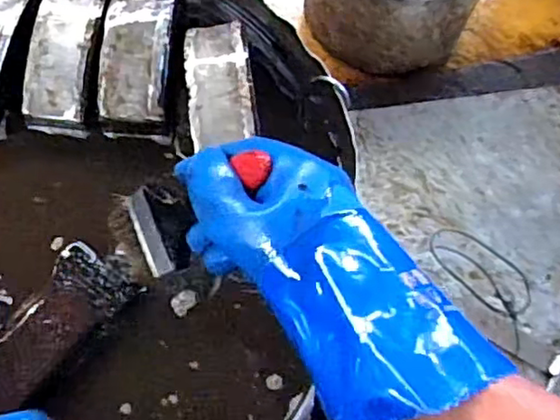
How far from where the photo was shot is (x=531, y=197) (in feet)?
3.266

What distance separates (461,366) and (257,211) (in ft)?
0.425

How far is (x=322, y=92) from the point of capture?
577mm

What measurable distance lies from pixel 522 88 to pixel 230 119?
668 millimetres

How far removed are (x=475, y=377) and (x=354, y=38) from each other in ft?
2.477

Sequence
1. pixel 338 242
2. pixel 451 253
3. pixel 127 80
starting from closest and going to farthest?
pixel 338 242 → pixel 127 80 → pixel 451 253

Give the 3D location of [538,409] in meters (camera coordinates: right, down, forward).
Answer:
(0.121, 0.094, 0.320)

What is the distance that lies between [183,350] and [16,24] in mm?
334

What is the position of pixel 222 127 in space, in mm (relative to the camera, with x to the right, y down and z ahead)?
(-51, -73, 547)

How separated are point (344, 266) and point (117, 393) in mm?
273

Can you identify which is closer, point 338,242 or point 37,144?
point 338,242

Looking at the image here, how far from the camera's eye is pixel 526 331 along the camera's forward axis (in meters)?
0.939

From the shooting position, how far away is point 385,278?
13.28 inches

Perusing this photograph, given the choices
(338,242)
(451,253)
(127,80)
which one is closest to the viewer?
(338,242)

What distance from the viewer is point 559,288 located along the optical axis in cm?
98.2

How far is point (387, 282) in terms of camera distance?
336mm

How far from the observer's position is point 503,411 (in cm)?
31.5

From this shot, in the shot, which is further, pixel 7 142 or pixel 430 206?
pixel 430 206

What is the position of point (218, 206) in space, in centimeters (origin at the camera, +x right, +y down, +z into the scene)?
(-3.7, -0.3, 37.2)

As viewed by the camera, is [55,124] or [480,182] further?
[480,182]

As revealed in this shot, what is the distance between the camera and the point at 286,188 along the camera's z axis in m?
0.359

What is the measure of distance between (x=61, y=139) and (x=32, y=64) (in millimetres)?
74

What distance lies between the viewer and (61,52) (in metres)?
0.555
